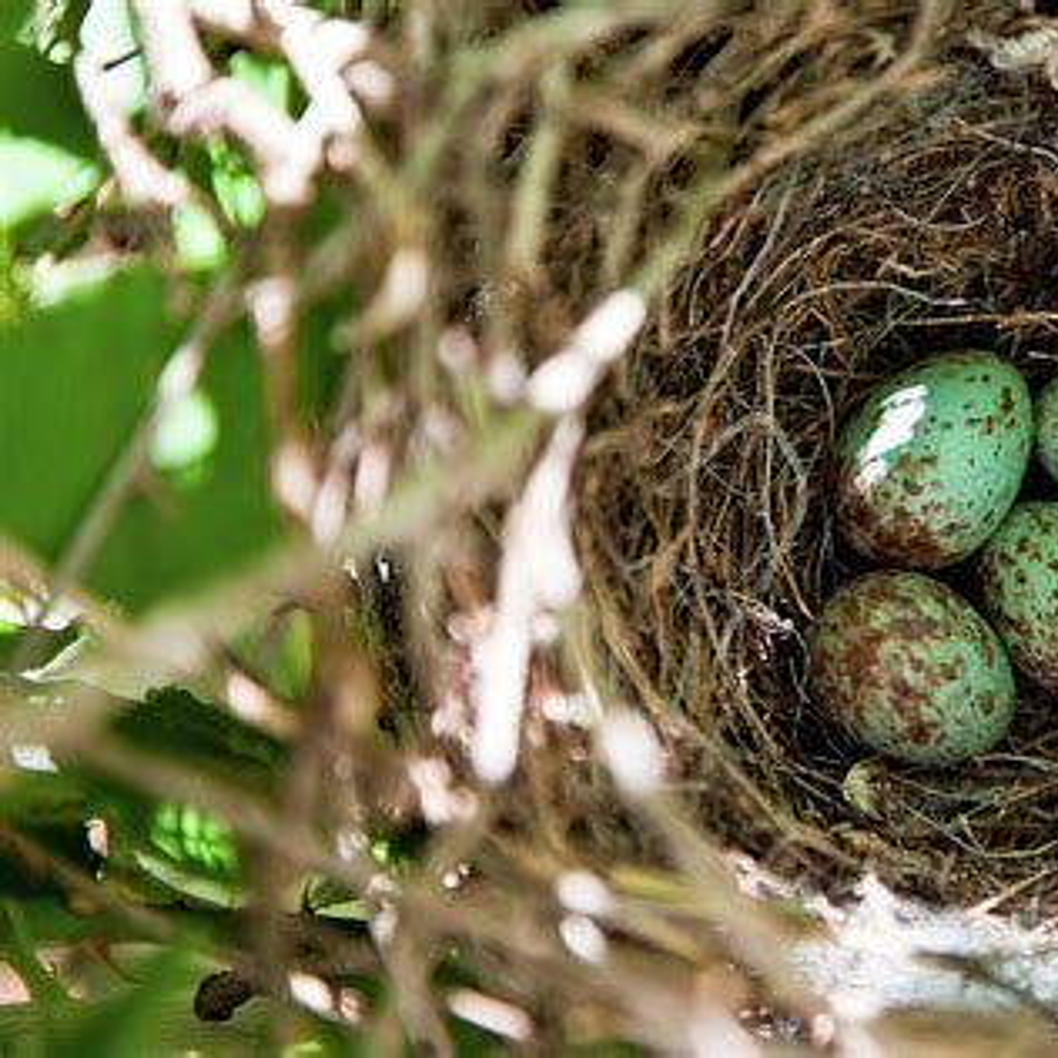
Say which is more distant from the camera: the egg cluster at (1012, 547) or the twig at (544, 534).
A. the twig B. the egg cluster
B

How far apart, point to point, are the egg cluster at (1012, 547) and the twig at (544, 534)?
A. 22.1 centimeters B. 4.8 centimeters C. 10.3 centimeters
C

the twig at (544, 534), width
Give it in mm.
6 millimeters.

